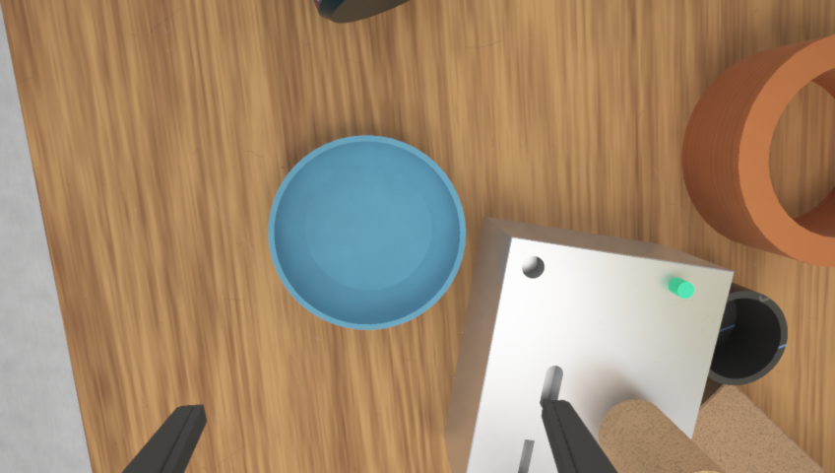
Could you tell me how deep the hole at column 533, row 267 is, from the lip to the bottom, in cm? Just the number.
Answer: 1.2
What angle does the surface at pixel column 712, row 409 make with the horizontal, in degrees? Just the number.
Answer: 0
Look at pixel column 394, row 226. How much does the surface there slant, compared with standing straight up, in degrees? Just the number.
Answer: 90
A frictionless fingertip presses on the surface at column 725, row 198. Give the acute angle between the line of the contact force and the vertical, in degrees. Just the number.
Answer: 90
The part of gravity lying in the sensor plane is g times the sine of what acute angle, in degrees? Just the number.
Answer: 10
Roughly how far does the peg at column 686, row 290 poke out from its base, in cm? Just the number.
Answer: 0.8
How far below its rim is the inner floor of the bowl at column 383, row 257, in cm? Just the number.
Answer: 1.9
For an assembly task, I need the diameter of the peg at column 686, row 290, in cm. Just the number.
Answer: 0.7
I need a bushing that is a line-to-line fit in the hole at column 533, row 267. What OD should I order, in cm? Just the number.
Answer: 1.0
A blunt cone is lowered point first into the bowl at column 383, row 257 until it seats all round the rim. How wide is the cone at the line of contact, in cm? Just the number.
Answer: 8.7
